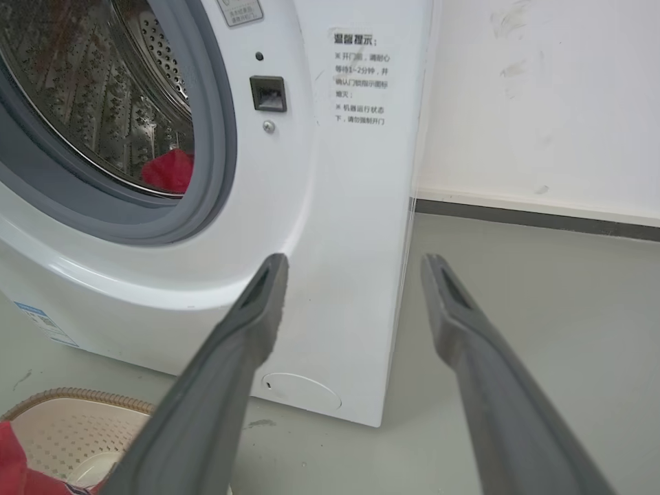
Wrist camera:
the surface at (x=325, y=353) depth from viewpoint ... 38.6 cm
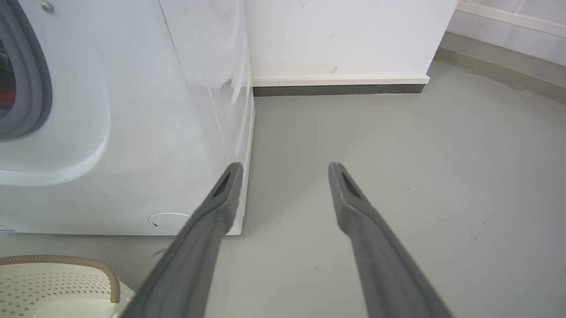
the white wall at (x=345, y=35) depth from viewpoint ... 71.4 cm
